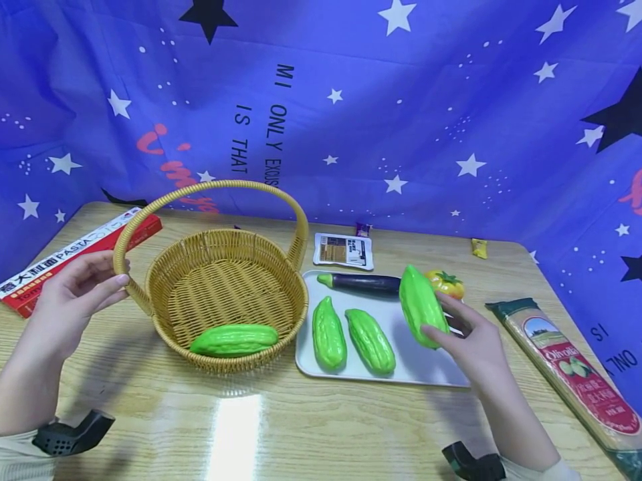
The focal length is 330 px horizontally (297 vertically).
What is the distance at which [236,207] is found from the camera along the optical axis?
2.299ft

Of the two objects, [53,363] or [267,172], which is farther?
[267,172]

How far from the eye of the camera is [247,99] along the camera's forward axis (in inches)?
19.84

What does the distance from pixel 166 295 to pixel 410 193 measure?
0.504 meters

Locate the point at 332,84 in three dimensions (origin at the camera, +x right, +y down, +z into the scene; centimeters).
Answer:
(1.5, -24.3, 46.2)

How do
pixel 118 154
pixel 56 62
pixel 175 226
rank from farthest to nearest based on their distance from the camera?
1. pixel 175 226
2. pixel 118 154
3. pixel 56 62

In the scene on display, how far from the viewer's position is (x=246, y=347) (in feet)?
1.509

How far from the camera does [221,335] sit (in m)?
0.460

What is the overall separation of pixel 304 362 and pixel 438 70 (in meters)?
0.493

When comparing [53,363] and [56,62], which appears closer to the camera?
[53,363]

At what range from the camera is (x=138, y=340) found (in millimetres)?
492

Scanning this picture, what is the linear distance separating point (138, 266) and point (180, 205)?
211 millimetres

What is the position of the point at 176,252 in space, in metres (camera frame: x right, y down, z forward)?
(-0.249, 0.024, 0.553)

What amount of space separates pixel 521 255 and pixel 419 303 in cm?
46.6

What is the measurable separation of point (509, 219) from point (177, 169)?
2.261 feet

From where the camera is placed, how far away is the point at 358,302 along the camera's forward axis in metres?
0.588

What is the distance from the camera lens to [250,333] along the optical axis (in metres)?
0.467

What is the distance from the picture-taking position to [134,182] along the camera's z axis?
0.637 metres

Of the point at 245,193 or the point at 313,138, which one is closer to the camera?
the point at 313,138

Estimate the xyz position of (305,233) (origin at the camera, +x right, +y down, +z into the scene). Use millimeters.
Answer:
(-23, -12, 474)

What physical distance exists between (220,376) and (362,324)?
0.746 ft

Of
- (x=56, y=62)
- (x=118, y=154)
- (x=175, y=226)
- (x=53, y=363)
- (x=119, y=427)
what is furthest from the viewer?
(x=175, y=226)

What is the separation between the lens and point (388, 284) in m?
0.588
